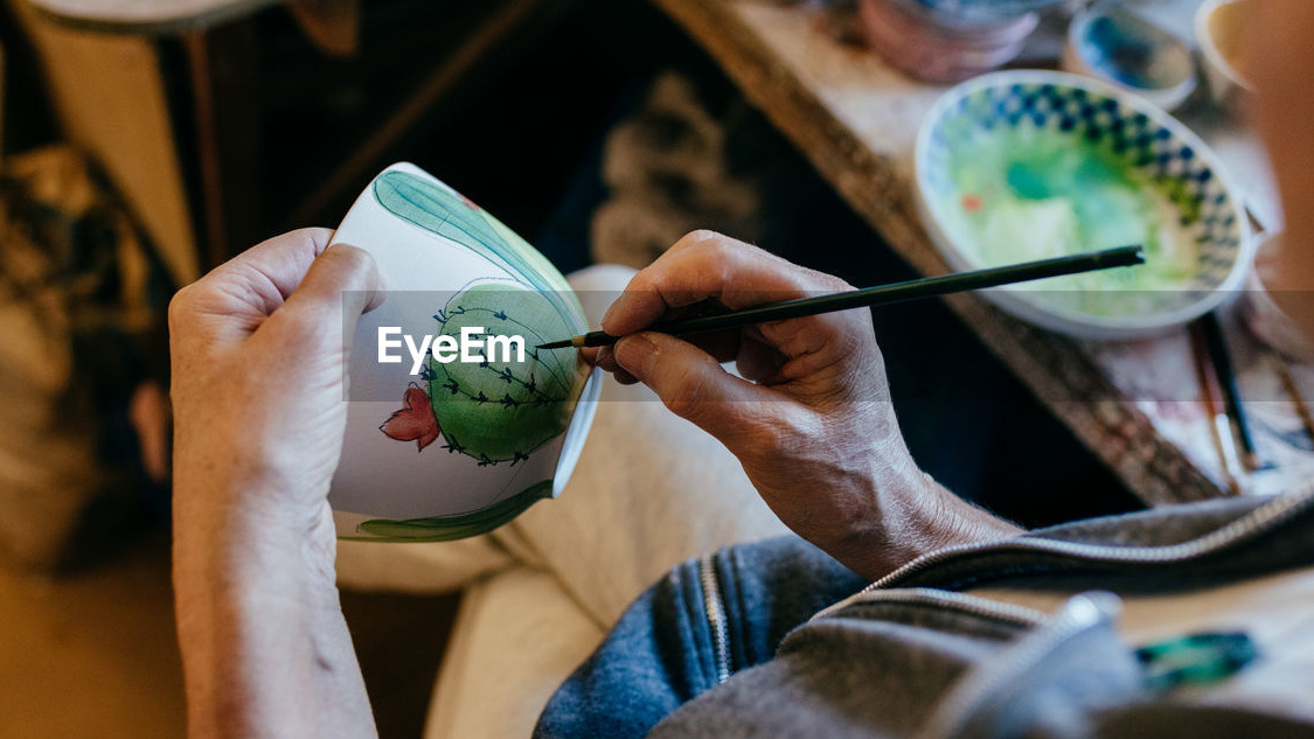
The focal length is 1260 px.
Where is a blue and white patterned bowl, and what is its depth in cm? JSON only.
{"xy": [1079, 200], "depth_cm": 51.9}
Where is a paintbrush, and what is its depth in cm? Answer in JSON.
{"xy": [880, 294], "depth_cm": 34.4}
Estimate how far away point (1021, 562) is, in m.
0.322
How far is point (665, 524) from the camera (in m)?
0.444
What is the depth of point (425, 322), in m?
0.350
